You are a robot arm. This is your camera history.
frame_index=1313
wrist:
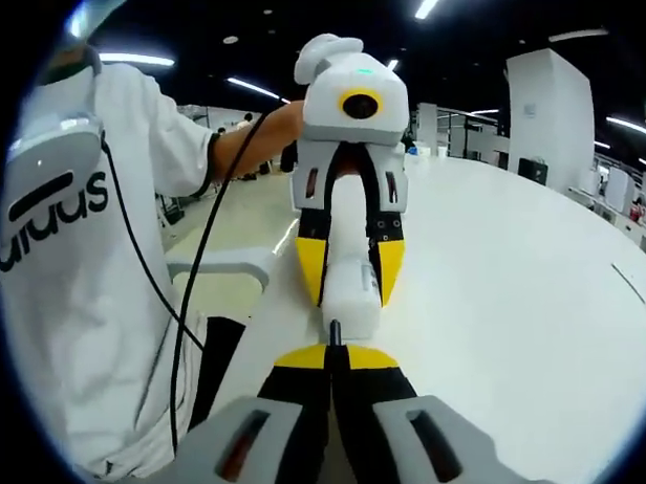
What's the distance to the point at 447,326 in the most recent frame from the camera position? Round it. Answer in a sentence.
The camera is 5 inches from the point at 447,326 in the most recent frame.
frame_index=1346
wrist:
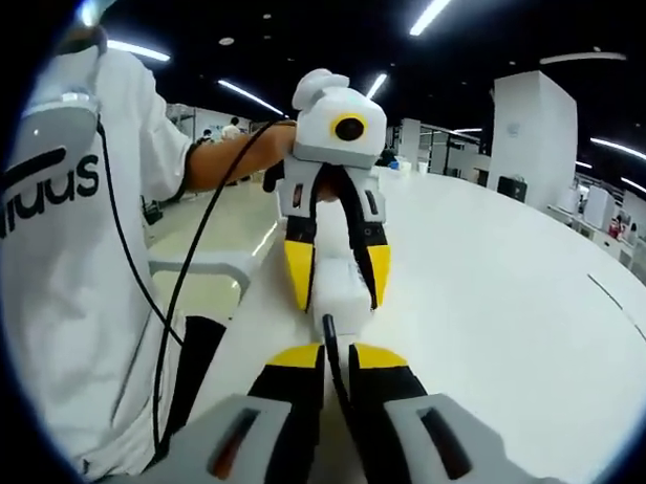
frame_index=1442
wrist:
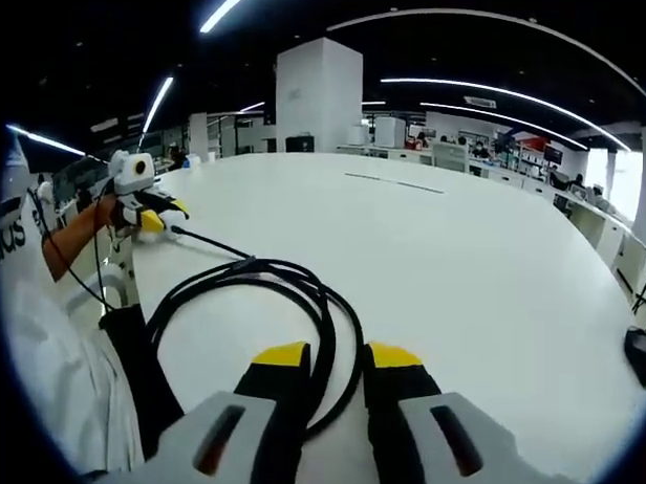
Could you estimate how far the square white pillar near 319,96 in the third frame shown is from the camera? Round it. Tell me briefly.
Estimated at 108 inches.
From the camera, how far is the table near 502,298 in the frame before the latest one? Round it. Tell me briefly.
Roughly 7 inches from the viewpoint.
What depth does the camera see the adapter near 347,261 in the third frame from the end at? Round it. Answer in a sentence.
Its depth is about 6 inches.
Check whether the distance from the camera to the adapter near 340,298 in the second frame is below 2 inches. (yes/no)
No.
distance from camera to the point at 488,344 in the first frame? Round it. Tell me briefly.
Roughly 4 inches from the viewpoint.
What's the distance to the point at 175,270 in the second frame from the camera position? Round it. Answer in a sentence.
I'd estimate 16 inches.
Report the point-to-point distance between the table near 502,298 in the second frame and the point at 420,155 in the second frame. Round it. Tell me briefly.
Around 284 inches, point to point.
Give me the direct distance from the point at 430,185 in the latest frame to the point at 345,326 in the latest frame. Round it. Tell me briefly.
roughly 21 inches
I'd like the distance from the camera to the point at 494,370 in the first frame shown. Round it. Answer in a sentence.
It's 4 inches away.
